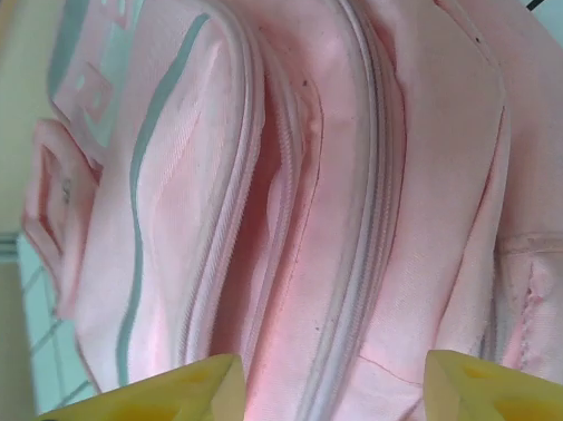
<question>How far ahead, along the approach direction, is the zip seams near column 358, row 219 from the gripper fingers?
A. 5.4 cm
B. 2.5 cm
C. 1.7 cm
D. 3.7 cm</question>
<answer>A</answer>
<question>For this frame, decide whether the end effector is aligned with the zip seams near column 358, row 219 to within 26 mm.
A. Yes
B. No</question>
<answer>A</answer>
